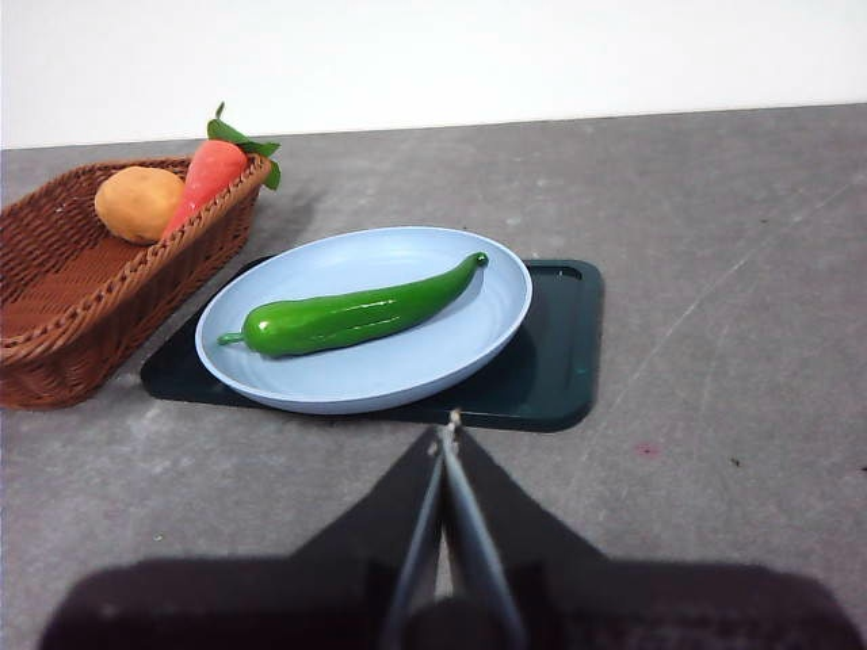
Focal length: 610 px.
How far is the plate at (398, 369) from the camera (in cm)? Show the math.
Physical size ≈ 18.7 cm
Edges: (198, 354), (532, 288)
Apparent size = √((532 - 198)² + (354 - 288)²) = 340 px
Distance = focal length · physical size / apparent size = 610 · 18.7 / 340 = 33.5 cm
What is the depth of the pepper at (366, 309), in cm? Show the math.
Physical size ≈ 14.4 cm
Edges: (235, 342), (468, 285)
Apparent size = √((468 - 235)² + (342 - 285)²) = 240 px
Distance = focal length · physical size / apparent size = 610 · 14.4 / 240 = 36.6 cm
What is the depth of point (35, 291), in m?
0.465
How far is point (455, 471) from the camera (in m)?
0.107
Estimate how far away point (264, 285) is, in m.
0.407
